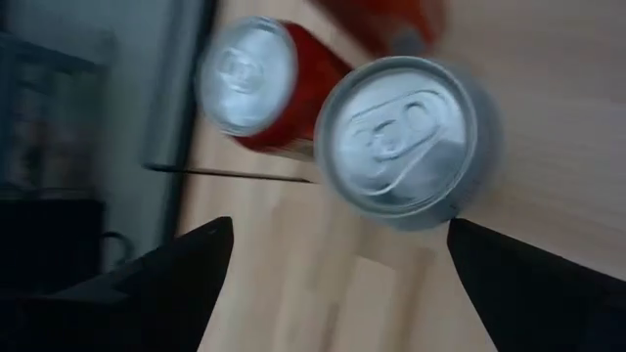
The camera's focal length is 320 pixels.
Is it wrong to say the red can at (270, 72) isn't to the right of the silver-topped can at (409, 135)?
no
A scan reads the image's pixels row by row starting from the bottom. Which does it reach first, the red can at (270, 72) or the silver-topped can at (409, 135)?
the silver-topped can
